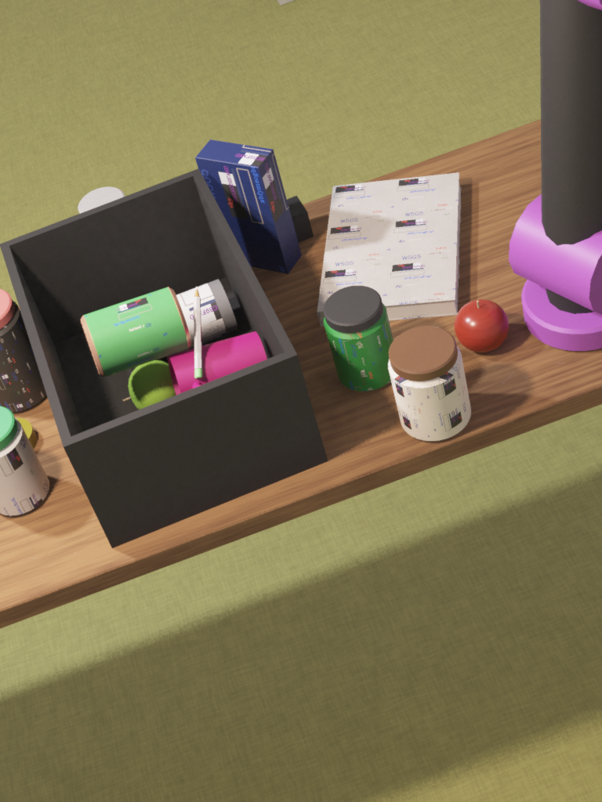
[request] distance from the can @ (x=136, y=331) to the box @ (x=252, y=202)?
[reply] roughly 0.3 metres
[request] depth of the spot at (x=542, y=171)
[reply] roughly 1.6 metres
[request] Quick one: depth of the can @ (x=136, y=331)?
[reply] roughly 1.6 metres
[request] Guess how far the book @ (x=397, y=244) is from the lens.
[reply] roughly 1.8 metres
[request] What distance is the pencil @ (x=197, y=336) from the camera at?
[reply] roughly 1.6 metres
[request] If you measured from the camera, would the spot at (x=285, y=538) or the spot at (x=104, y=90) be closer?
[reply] the spot at (x=285, y=538)
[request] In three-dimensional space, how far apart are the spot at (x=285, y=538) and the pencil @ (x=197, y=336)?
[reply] roughly 0.9 metres
